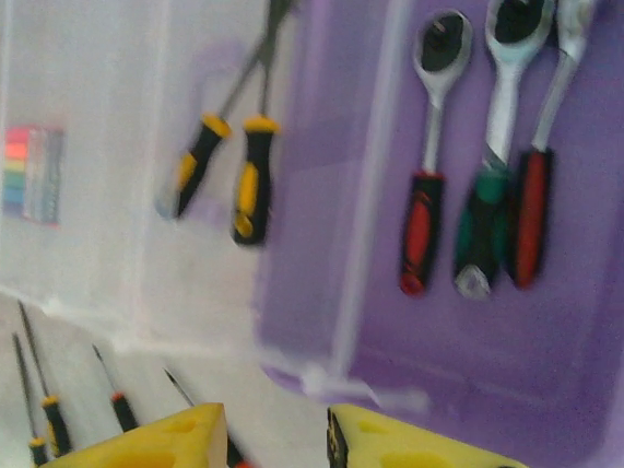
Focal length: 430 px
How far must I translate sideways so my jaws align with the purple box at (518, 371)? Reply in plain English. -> The lateral move that lines the hand up with the purple box at (518, 371) is 12.8 cm right.
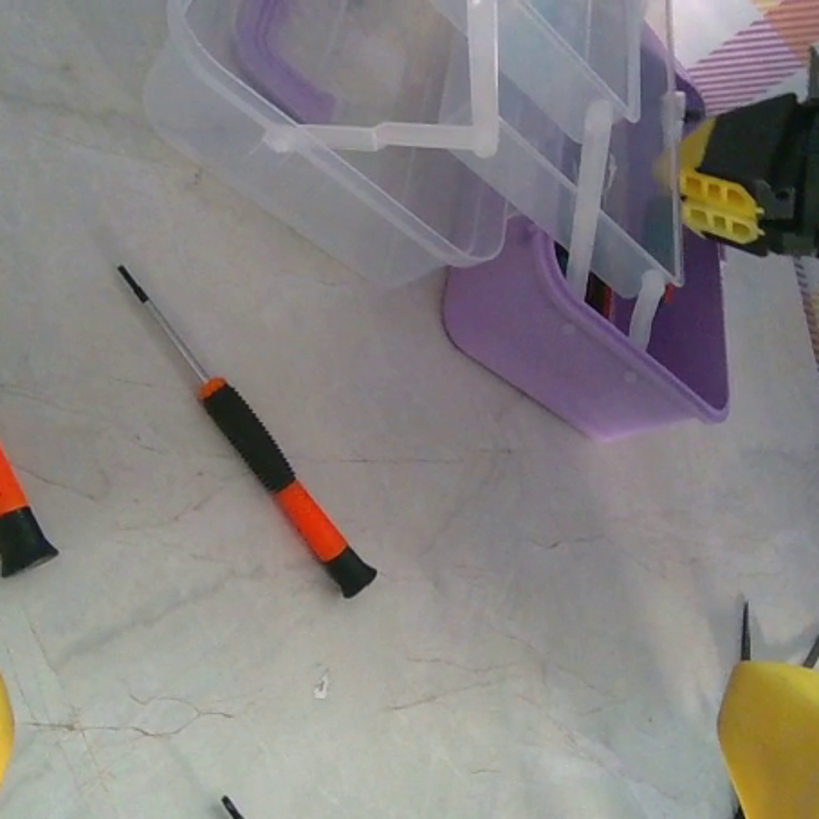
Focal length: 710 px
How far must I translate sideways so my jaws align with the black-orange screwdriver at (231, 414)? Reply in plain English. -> The lateral move that lines the hand up with the black-orange screwdriver at (231, 414) is 4.6 cm left.
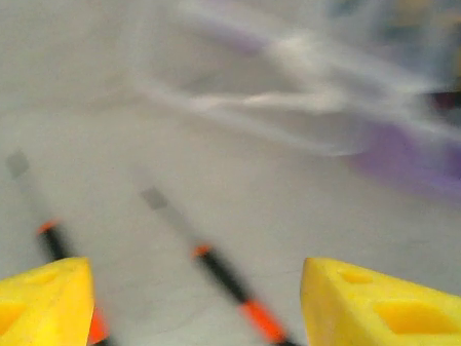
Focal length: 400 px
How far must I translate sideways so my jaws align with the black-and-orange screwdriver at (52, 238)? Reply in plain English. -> The lateral move that lines the hand up with the black-and-orange screwdriver at (52, 238) is 9.0 cm left.
